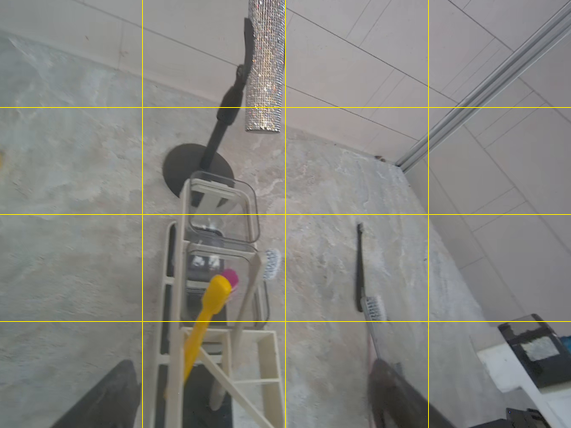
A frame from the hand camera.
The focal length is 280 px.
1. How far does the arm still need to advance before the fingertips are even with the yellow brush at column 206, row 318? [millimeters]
67
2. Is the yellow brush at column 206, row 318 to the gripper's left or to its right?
left
